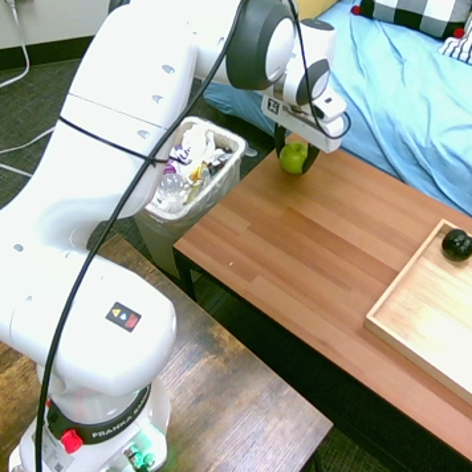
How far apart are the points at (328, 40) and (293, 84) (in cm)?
11.7
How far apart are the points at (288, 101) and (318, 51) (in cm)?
10.7
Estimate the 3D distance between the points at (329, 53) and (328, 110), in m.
0.113
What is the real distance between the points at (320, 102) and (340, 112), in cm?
4.5
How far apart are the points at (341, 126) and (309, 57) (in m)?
0.192
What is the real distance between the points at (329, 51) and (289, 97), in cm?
12.7
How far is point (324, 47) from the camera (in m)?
0.973
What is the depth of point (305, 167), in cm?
117.3
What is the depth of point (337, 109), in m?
1.053
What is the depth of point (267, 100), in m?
1.161
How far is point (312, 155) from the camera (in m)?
1.144
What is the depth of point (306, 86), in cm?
93.3
